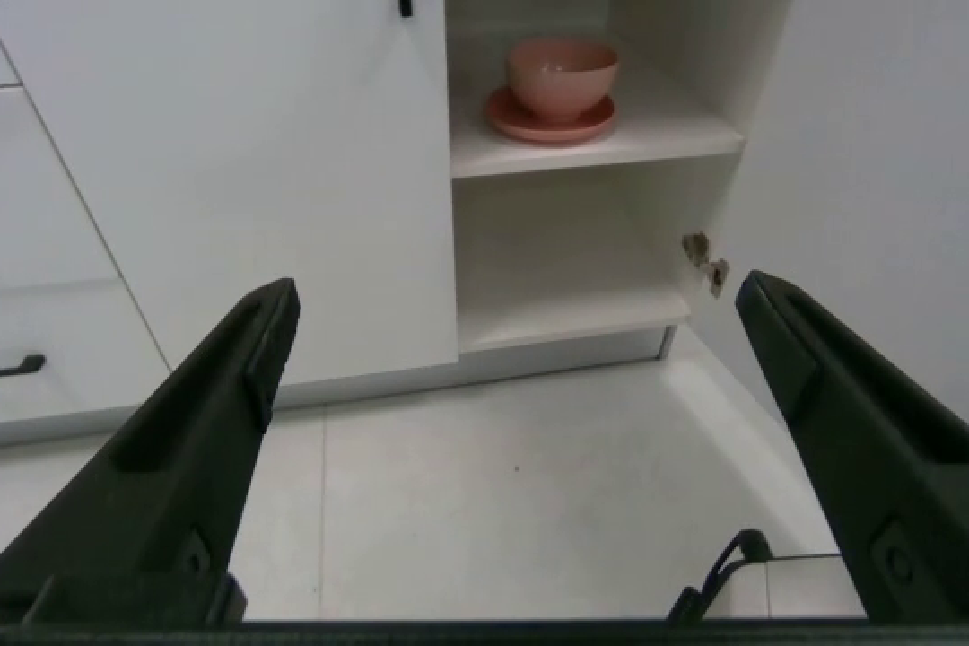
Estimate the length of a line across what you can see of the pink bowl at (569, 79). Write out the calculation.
True span ≈ 12.3 cm
Edge pixels: (508, 79), (612, 79)
Span in the image = 612 − 508 = 104 px
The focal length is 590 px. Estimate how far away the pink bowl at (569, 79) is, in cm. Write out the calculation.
Depth = focal length × true span ÷ span in the image = 590 × 12.3 ÷ 104 = 69.8 cm
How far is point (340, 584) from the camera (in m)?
0.705
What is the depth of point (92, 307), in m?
0.668
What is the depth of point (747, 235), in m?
0.740
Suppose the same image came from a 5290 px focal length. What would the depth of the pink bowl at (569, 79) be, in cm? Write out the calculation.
Depth = focal length × true span ÷ span in the image = 5290 × 12.3 ÷ 104 = 625.6 cm
